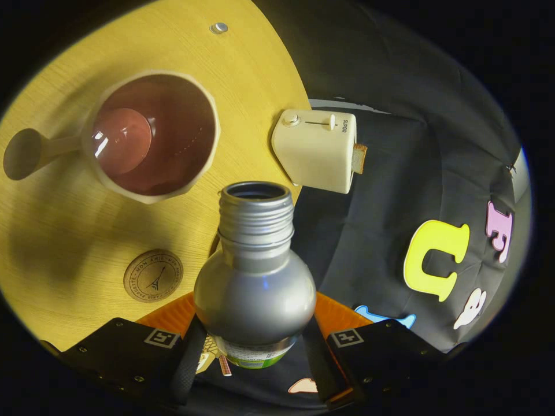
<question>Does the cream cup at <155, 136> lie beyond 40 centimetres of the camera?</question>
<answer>No.</answer>
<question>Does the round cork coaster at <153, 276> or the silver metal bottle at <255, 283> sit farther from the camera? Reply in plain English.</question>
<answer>Of the two, the round cork coaster at <153, 276> and the silver metal bottle at <255, 283>, the farther is the round cork coaster.</answer>
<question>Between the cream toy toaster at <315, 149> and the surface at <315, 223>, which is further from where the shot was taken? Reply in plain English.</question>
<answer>Measured from the camera, the farther of the surface at <315, 223> and the cream toy toaster at <315, 149> is the surface at <315, 223>.</answer>
